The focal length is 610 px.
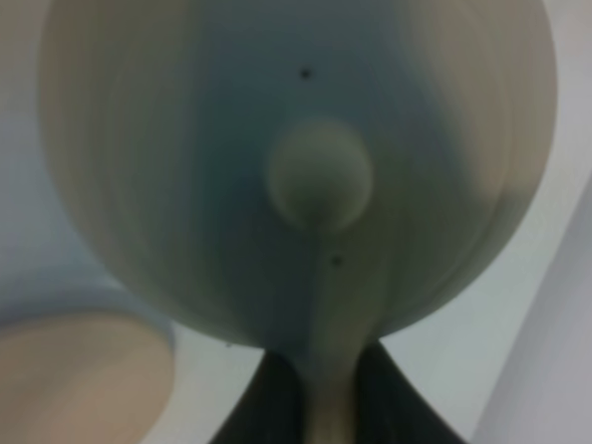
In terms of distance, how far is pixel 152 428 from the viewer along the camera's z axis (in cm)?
28.4

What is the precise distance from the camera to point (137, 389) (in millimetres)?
259

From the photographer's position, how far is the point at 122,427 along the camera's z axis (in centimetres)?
26.9

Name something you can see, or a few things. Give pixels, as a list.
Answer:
- brown teapot (306, 126)

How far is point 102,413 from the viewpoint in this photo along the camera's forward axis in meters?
0.255

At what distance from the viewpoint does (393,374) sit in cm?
10.1

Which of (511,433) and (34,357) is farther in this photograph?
(511,433)

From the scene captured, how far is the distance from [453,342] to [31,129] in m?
0.379

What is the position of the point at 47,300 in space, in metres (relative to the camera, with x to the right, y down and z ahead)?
(-0.081, 0.026, 0.201)

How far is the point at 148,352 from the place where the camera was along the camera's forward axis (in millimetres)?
248

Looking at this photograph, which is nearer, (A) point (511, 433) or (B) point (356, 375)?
(B) point (356, 375)

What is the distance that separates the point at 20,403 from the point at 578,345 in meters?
0.564

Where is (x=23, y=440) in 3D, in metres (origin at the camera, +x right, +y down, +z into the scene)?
(-0.104, 0.083, 0.234)

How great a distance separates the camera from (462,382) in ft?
1.804

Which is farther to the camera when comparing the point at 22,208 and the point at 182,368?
the point at 182,368

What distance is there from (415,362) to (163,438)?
0.685 ft

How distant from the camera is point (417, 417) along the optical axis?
87 mm

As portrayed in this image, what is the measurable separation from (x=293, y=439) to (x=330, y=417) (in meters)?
0.011
